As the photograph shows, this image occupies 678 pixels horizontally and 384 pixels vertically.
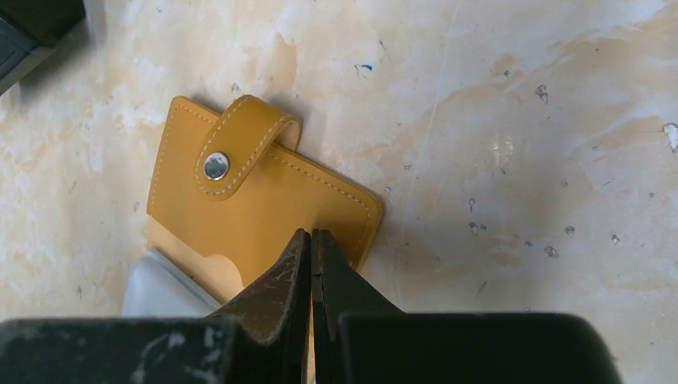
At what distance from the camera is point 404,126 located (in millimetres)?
136

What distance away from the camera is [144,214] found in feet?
0.694

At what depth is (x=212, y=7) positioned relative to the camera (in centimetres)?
17.3

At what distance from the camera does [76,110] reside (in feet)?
0.770

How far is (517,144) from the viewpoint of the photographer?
0.120 meters

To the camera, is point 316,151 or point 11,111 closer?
point 316,151

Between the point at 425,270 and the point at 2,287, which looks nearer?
the point at 425,270

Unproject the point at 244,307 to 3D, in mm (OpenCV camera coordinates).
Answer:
(-18, 22, 81)

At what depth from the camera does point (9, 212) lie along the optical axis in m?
0.295

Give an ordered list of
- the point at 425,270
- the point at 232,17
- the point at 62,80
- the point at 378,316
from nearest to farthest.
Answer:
1. the point at 378,316
2. the point at 425,270
3. the point at 232,17
4. the point at 62,80

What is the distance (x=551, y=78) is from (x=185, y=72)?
0.144m

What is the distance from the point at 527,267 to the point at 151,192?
156mm

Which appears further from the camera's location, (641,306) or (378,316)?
(641,306)

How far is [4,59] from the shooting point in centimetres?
20.0

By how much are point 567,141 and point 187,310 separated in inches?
6.27

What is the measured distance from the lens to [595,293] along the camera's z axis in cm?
11.4

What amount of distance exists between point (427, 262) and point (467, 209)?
0.070 ft

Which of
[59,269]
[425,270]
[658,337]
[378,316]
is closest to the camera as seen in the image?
[378,316]

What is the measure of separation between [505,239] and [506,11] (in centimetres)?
6.3

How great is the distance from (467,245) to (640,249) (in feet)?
0.139

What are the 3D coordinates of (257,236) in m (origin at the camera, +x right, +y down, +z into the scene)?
(-0.031, 0.017, 0.166)

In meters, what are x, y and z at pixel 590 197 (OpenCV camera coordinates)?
(0.065, 0.001, 0.112)

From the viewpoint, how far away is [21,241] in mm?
289
